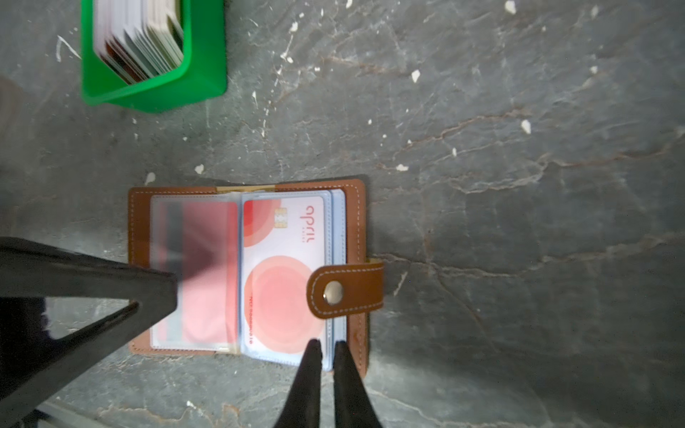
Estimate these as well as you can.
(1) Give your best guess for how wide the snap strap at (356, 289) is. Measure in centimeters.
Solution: Approx. 2.2 centimeters.
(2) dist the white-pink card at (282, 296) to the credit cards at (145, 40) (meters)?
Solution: Approx. 0.154 meters.
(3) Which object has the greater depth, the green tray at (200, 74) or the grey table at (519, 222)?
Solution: The green tray.
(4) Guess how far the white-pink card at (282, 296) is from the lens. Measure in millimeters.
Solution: Approx. 143 millimeters.
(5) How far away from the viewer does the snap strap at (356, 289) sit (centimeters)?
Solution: Approx. 11.1 centimeters.
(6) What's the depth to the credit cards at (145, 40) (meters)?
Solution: Approx. 0.132 meters.
